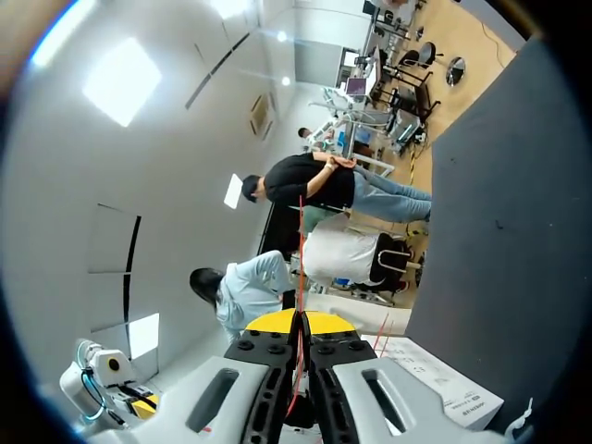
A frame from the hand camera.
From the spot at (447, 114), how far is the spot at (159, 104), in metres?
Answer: I'd say 2.724 m.
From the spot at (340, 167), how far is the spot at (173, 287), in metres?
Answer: I'd say 2.644 m.
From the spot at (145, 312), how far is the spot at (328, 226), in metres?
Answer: I'd say 2.383 m.
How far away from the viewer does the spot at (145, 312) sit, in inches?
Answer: The camera is 65.3 in from the spot at (145, 312).
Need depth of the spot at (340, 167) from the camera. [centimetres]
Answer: Estimated at 123.3 cm.
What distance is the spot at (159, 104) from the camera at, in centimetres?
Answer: That's 118.9 cm.
